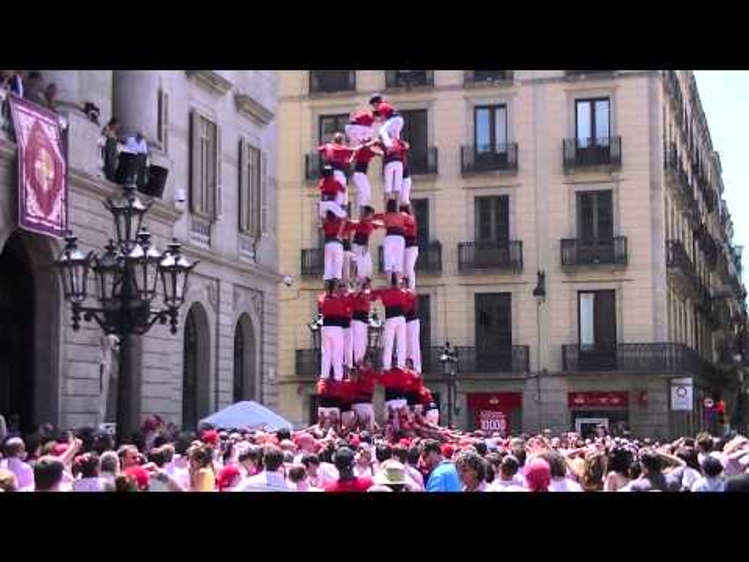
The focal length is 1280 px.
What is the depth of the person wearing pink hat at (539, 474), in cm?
954.7
